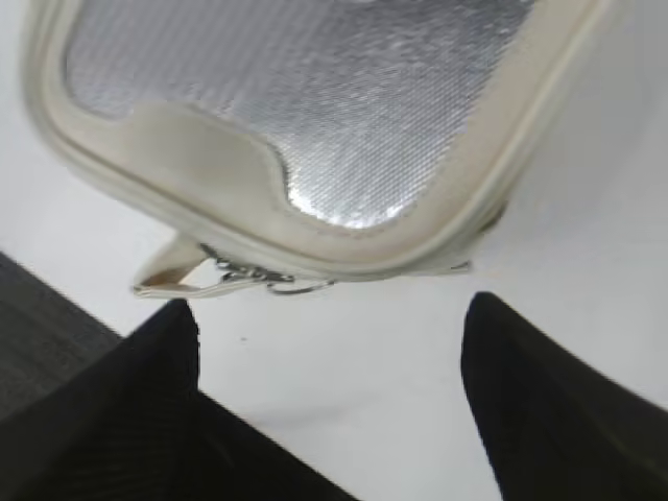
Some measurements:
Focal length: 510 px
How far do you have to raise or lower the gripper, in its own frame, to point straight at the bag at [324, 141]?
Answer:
up: 1.5 inches
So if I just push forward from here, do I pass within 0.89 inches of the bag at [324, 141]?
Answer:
no
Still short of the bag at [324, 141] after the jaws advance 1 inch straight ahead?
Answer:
yes
